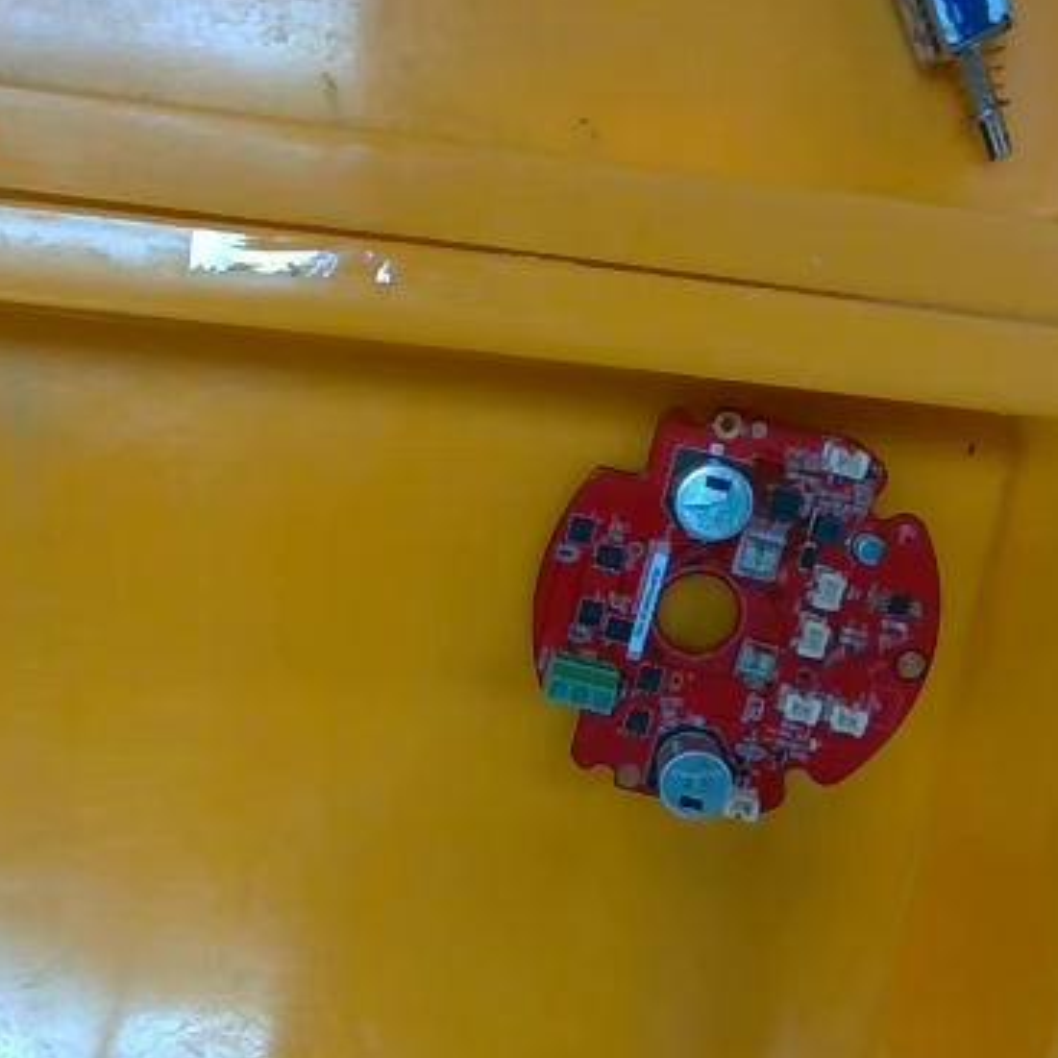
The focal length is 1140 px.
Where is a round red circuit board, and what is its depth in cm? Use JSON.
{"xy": [733, 609], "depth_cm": 26.1}
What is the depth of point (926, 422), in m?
0.256
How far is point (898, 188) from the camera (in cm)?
24.1
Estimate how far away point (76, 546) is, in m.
0.250
